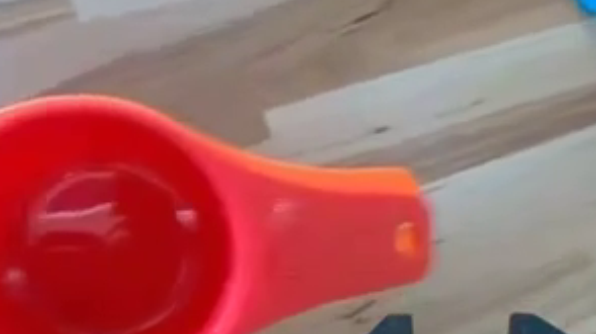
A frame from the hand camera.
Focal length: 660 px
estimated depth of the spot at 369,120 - 251 mm
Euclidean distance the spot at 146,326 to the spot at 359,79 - 115 mm
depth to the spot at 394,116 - 252 mm
